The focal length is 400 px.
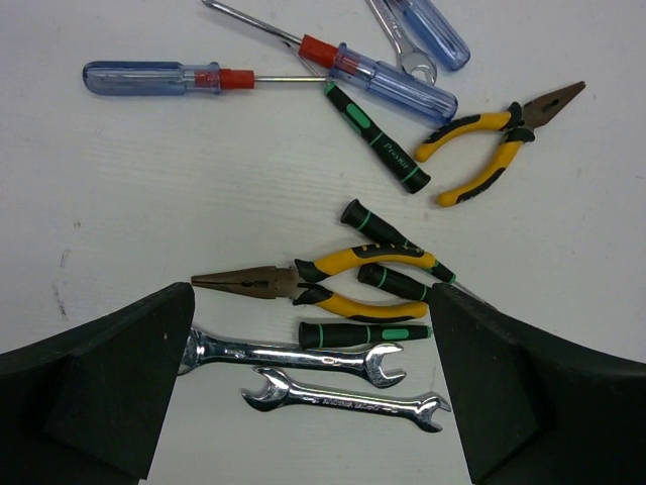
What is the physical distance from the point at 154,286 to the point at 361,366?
0.501ft

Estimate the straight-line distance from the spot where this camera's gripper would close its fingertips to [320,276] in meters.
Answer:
0.116

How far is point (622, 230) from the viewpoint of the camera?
338 mm

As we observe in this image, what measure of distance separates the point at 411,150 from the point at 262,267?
13.9cm

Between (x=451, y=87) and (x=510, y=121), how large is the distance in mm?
52

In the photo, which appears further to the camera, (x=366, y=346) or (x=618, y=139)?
(x=618, y=139)

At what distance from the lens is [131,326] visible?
0.338 feet

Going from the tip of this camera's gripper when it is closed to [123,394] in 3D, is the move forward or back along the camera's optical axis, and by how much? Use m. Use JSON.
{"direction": "back", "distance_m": 0.050}

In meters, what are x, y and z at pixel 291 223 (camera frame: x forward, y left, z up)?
(0.274, 0.024, 0.017)

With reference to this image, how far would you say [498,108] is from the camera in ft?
1.014

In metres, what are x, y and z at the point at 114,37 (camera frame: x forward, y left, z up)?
(0.248, 0.134, 0.134)

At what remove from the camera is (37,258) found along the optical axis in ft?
0.790

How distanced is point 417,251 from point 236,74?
16.8 centimetres

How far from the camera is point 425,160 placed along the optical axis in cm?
28.9

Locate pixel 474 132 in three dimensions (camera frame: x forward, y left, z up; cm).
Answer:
(30.4, -11.6, 8.9)

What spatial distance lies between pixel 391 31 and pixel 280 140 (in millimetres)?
117

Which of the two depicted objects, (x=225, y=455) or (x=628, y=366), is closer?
(x=628, y=366)

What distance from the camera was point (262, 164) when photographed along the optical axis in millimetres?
270

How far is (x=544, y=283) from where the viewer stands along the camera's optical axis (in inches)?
12.63

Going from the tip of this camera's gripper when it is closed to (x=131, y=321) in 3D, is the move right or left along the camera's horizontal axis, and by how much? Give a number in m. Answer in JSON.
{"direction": "left", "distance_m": 0.045}

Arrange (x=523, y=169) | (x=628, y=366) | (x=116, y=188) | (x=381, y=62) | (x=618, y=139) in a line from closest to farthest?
(x=628, y=366), (x=116, y=188), (x=381, y=62), (x=523, y=169), (x=618, y=139)

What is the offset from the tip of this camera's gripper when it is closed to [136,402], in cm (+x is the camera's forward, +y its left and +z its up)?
(-4.4, 4.5, -2.5)

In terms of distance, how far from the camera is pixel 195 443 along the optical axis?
26.3 cm

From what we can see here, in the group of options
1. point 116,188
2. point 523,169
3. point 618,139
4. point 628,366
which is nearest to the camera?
point 628,366

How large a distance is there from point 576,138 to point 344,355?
0.262 meters

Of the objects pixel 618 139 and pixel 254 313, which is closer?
pixel 254 313

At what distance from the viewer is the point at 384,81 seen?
274mm
